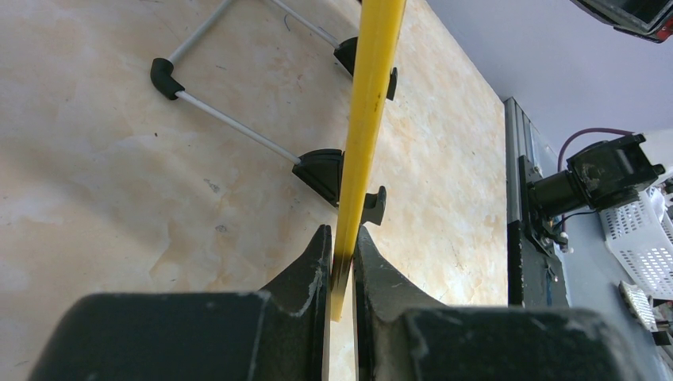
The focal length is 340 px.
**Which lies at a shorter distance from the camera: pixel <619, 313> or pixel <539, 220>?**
Pixel <539, 220> is closer to the camera.

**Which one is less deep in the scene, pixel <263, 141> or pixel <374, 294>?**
It looks like pixel <374, 294> is nearer.

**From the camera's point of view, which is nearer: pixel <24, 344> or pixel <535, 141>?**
Pixel <24, 344> is nearer the lens.

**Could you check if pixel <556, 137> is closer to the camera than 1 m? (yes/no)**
yes

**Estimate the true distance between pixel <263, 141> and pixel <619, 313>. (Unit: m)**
Straight line: 0.744 m.

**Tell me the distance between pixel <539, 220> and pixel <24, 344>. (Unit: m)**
0.556 m

